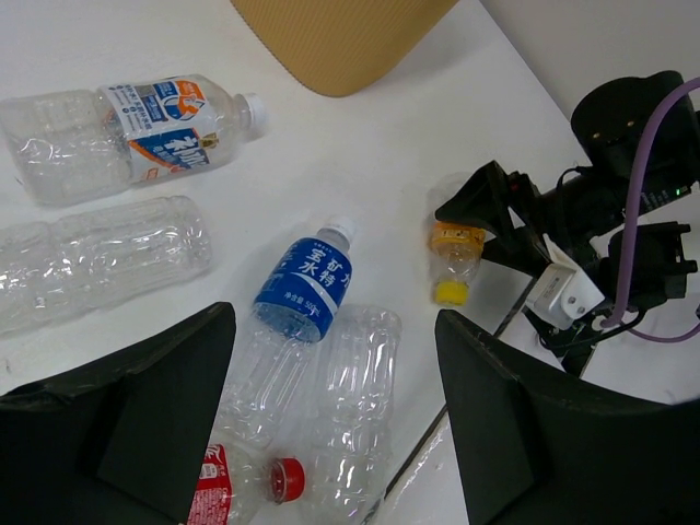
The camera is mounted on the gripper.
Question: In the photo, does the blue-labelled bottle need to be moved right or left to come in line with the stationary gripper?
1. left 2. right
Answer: 2

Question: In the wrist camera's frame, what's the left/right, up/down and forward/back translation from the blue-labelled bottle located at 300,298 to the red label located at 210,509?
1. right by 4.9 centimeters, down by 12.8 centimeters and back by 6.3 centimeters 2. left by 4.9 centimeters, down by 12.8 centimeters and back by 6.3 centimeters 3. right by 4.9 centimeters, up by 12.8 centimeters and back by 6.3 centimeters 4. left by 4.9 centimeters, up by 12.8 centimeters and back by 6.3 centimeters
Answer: 2

